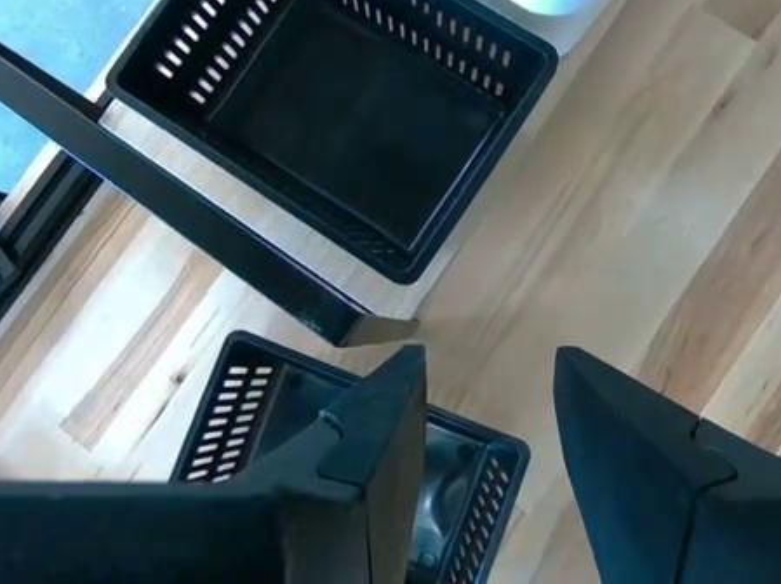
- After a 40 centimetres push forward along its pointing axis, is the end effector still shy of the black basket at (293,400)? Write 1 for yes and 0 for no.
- 0
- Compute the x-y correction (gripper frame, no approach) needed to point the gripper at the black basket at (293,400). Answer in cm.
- Left: 10.0 centimetres, down: 12.0 centimetres
